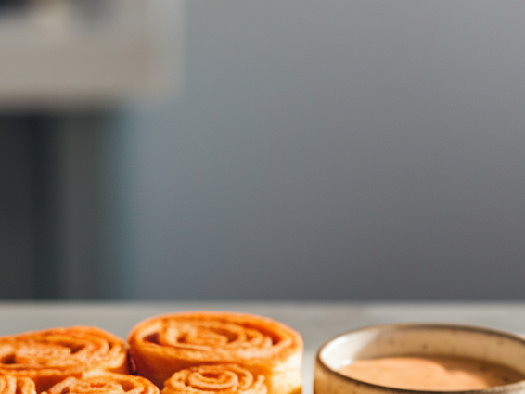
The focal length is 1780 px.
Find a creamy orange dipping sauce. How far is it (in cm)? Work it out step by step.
Pixel: (432, 374)
Edge pixels: (340, 370), (523, 375)
Span in the image = √((523 − 340)² + (375 − 370)²) = 183 px
Actual span ≈ 7.4 cm
Distance from the camera = focal length × actual span / span in the image = 1780 × 7.4 / 183 = 72.0 cm
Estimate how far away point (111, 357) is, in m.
0.700
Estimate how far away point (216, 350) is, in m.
0.696
